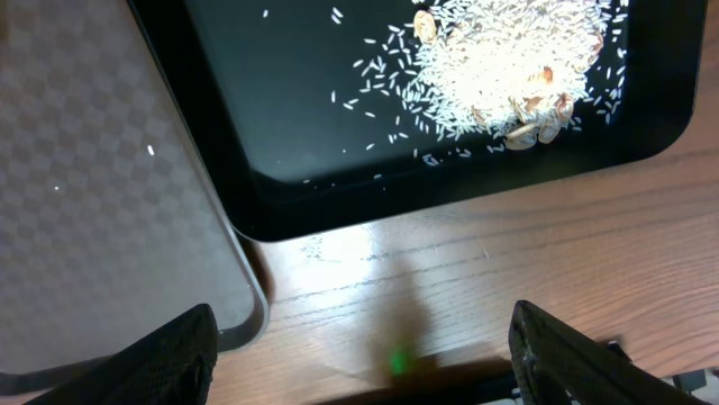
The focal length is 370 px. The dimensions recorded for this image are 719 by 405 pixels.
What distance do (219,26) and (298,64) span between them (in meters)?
0.05

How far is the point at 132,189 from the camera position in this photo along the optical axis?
259mm

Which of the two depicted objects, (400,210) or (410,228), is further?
(410,228)

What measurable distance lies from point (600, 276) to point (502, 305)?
0.08 m

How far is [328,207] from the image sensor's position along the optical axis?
0.813 ft

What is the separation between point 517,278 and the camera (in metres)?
0.30

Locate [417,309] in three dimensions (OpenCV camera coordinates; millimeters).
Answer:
(52, 93, 310)

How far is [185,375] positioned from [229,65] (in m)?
0.19

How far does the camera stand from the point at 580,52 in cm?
21.7

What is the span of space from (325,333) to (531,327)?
10.17 inches

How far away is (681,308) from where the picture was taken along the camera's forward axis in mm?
312

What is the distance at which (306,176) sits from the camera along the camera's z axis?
0.26 m

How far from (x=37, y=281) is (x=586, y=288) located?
0.45m

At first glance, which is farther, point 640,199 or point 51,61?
point 640,199

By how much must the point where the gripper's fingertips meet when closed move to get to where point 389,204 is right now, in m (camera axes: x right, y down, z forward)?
(0.021, -0.033, 0.139)

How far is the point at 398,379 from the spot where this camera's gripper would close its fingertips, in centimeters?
28.7

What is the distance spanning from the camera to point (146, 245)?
279 millimetres

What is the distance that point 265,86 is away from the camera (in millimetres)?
230

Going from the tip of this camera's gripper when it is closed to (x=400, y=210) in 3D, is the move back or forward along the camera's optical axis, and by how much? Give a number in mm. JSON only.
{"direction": "forward", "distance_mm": 131}

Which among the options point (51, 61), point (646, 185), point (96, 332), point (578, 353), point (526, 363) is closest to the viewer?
point (578, 353)

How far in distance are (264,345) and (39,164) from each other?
0.22 metres

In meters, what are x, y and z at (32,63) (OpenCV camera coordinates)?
(-0.201, -0.085, 0.224)

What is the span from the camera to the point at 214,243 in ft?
0.91

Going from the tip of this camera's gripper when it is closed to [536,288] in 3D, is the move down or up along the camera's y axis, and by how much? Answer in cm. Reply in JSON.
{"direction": "down", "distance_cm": 3.8}

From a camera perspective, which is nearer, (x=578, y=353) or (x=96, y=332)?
(x=578, y=353)

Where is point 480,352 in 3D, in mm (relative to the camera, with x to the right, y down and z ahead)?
(113, 139, 331)

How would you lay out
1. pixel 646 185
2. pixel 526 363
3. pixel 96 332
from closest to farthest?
1. pixel 526 363
2. pixel 646 185
3. pixel 96 332
